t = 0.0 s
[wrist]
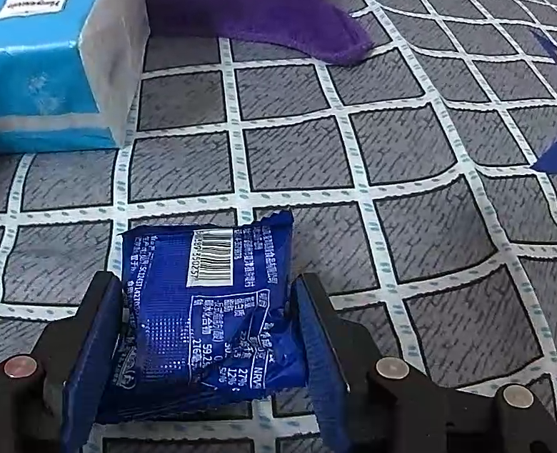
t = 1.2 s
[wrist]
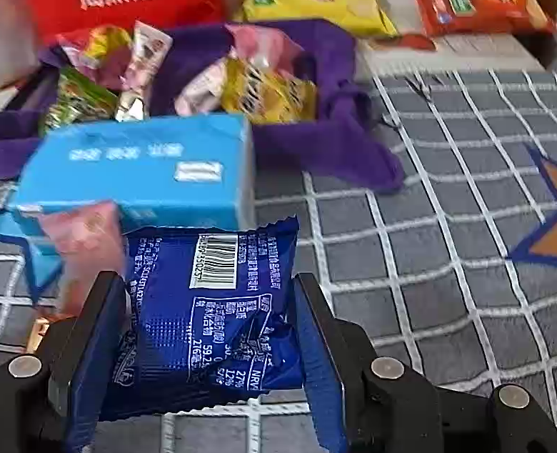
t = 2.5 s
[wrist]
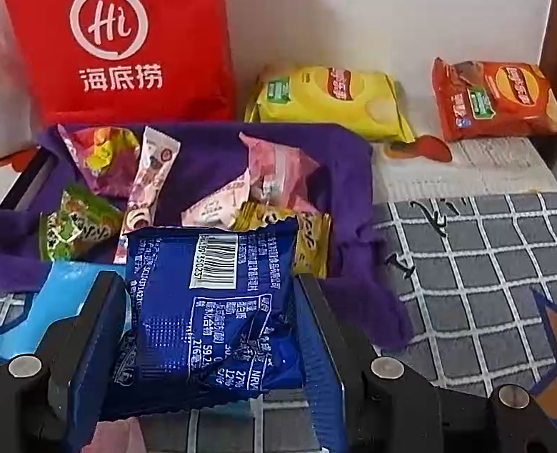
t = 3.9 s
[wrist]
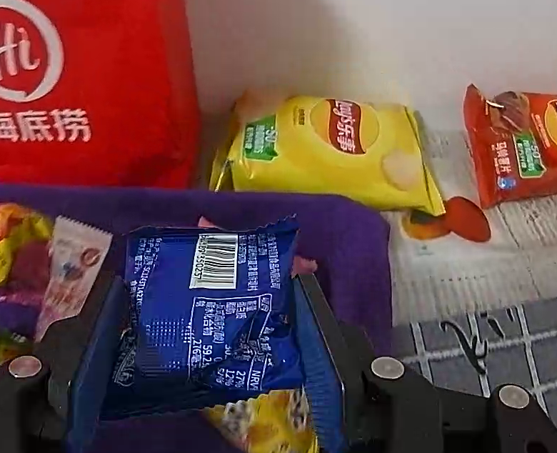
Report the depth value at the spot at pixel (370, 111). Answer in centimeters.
Somewhere near 37.1 cm.
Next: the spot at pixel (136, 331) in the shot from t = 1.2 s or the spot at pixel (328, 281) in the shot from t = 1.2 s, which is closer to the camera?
That's the spot at pixel (136, 331) in the shot from t = 1.2 s.
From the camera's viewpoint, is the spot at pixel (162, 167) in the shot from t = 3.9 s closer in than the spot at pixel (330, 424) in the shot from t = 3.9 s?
no
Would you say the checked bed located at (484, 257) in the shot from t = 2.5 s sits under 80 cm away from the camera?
yes
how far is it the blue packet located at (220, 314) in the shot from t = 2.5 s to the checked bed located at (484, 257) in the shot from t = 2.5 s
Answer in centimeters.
Roughly 32.5 cm in a straight line.
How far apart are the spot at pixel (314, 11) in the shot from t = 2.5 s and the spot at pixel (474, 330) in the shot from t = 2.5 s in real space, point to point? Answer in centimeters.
Looks like 39.5 cm.
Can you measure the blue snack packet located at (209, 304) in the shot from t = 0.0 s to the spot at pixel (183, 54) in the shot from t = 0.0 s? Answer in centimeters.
I'd say 13.4 cm.
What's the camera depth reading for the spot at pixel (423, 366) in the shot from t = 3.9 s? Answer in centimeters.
Roughly 25.9 cm from the viewpoint.
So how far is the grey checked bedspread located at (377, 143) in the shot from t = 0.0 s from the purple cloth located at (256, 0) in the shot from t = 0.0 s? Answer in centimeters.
Close to 9.1 cm.
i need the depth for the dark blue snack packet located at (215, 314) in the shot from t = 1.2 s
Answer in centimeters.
About 10.4 cm from the camera.
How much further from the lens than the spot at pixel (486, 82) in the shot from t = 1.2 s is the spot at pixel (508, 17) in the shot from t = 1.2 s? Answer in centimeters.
Around 7.8 cm, I think.
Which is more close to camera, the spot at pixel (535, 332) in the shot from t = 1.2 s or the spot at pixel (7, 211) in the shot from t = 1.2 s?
The spot at pixel (535, 332) in the shot from t = 1.2 s is nearer.
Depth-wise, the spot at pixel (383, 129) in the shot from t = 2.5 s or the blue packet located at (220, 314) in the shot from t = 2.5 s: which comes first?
Looks like the blue packet located at (220, 314) in the shot from t = 2.5 s.
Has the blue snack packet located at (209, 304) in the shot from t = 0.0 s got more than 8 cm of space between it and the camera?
yes
